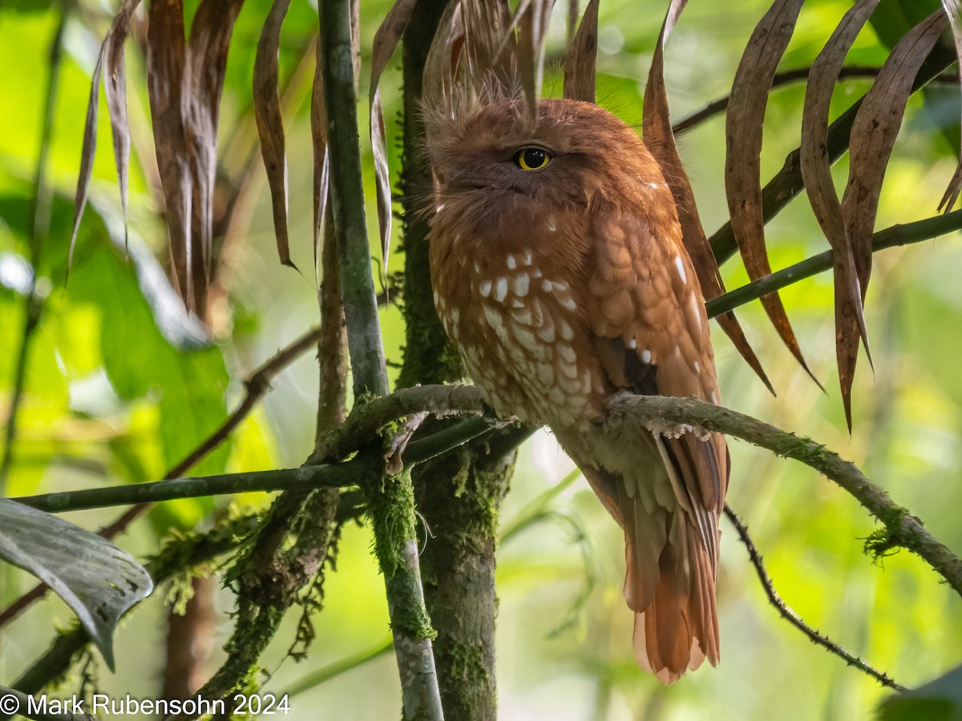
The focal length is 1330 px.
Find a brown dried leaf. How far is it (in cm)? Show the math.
Location: (872, 170)
Opposite edges: (850, 427), (927, 18)
Span in the image = √((927 − 850)² + (427 − 18)²) = 416 px
Physical span ≈ 17.0 cm
Depth = focal length × physical span ÷ span in the image = 1330 × 17.0 ÷ 416 = 54.4 cm
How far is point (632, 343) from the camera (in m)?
0.63
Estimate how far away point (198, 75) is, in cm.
65.5
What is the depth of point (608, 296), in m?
0.63
